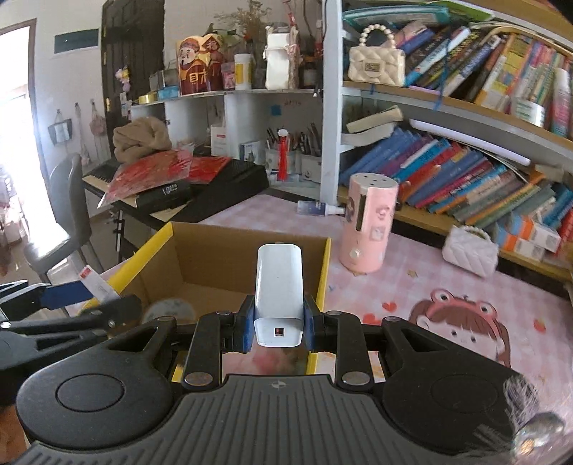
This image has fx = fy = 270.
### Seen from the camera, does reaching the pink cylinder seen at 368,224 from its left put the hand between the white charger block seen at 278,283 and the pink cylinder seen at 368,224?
yes

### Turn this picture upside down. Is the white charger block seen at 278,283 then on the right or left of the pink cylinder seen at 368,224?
right

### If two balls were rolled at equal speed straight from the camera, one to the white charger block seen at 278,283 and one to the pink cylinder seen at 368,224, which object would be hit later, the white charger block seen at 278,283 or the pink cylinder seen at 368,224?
the pink cylinder

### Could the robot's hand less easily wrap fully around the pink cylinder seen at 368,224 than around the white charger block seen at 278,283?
yes

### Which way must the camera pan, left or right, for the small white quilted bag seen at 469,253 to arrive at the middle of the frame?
right

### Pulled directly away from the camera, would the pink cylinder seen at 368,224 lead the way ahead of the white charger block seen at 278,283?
yes

